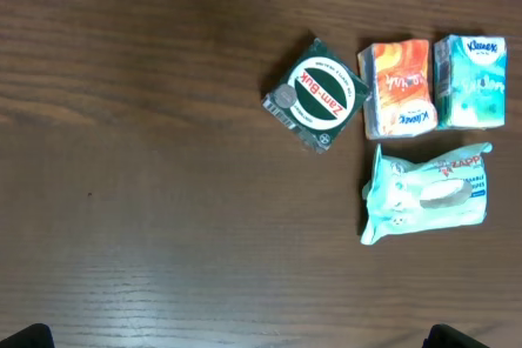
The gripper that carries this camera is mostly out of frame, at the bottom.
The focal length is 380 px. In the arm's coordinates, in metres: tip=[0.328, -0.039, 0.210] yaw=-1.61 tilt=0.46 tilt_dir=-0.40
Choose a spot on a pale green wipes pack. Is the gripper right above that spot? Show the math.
Pale green wipes pack: pixel (425, 195)
Where the gripper would land: (186, 246)
Gap right in the picture: about 0.184 m
Gap up in the picture: about 0.044 m
Picture right, in the arm's axes = (cos(yaw), sin(yaw)) = (cos(-1.61), sin(-1.61)) = (-0.039, -0.999)
Picture up, in the arm's axes = (-sin(yaw), cos(yaw)) = (0.999, -0.039)
Move = gap right * picture right + gap up * picture up = 0.184 * (-0.039, -0.999) + 0.044 * (0.999, -0.039) = (0.037, -0.186) m
Target = tip + move = (0.328, -0.039) + (0.037, -0.186) = (0.365, -0.225) m
Distance to move = sqrt(0.037^2 + (-0.186)^2) = 0.190 m
Lined up (within 0.02 m)? 0.190 >= 0.02, so no
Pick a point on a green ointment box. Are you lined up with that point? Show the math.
Green ointment box: pixel (318, 98)
Where the gripper would land: (186, 246)
Gap right in the picture: about 0.097 m
Gap up in the picture: about 0.118 m
Picture right, in the arm's axes = (cos(yaw), sin(yaw)) = (cos(-1.61), sin(-1.61)) = (-0.039, -0.999)
Picture up, in the arm's axes = (-sin(yaw), cos(yaw)) = (0.999, -0.039)
Move = gap right * picture right + gap up * picture up = 0.097 * (-0.039, -0.999) + 0.118 * (0.999, -0.039) = (0.114, -0.102) m
Target = tip + move = (0.328, -0.039) + (0.114, -0.102) = (0.442, -0.141) m
Distance to move = sqrt(0.114^2 + (-0.102)^2) = 0.153 m
Lined up (within 0.02 m)? 0.153 >= 0.02, so no
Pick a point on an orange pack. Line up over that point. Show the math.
Orange pack: pixel (393, 62)
Where the gripper would land: (186, 246)
Gap right in the picture: about 0.156 m
Gap up in the picture: about 0.147 m
Picture right, in the arm's axes = (cos(yaw), sin(yaw)) = (cos(-1.61), sin(-1.61)) = (-0.039, -0.999)
Picture up, in the arm's axes = (-sin(yaw), cos(yaw)) = (0.999, -0.039)
Move = gap right * picture right + gap up * picture up = 0.156 * (-0.039, -0.999) + 0.147 * (0.999, -0.039) = (0.141, -0.162) m
Target = tip + move = (0.328, -0.039) + (0.141, -0.162) = (0.469, -0.201) m
Distance to move = sqrt(0.141^2 + (-0.162)^2) = 0.215 m
Lined up before moving (within 0.02 m)? 0.215 >= 0.02, so no
